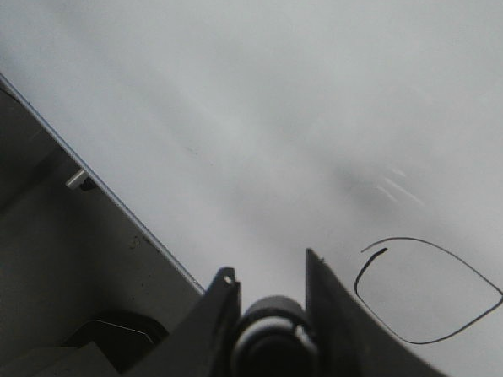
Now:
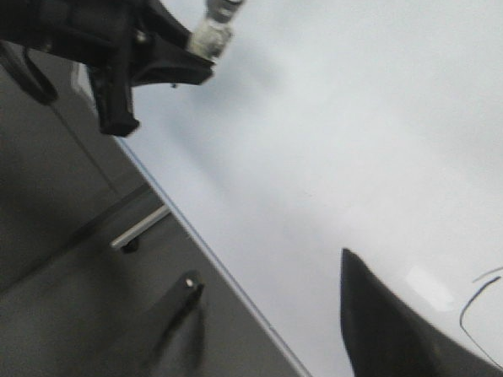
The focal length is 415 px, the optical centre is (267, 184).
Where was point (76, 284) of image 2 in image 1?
[41, 226]
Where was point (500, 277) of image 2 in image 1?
[386, 249]
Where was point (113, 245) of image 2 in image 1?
[68, 185]
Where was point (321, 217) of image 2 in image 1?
[213, 177]
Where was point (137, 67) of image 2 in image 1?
out of view
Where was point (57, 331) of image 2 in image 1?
[32, 273]
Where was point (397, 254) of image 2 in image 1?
[289, 219]
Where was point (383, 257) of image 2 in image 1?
[276, 222]
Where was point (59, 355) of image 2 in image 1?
[37, 294]
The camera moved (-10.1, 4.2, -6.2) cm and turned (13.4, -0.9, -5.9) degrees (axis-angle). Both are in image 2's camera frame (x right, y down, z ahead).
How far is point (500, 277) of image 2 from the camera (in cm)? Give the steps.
In image 1: (386, 249)
Lens distortion: small
With the camera's turn undone = (386, 249) rotated by (-13.4, 0.9, 5.9) degrees = (389, 368)
Parallax in x = 389 − 500 = -111 px
Pixels from centre = 389 − 267 = 122 px
Depth = (focal length × move right − pixels from centre × move ahead) ÷ parallax = (415 × (-10.1) − 122 × (-6.2)) ÷ (-111) = (-4191.5 − (-756.4)) ÷ (-111) = -3435.1 ÷ (-111) = 30.9 cm
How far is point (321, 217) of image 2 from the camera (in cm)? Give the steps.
In image 1: (213, 177)
Lens distortion: small
With the camera's turn undone = (213, 177) rotated by (-13.4, 0.9, 5.9) degrees = (214, 270)
Parallax in x = 214 − 321 = -107 px
Pixels from centre = 214 − 267 = -53 px
Depth = (focal length × move right − pixels from centre × move ahead) ÷ parallax = (415 × (-10.1) − (-53) × (-6.2)) ÷ (-107) = (-4191.5 − 328.6) ÷ (-107) = -4520.1 ÷ (-107) = 42.2 cm
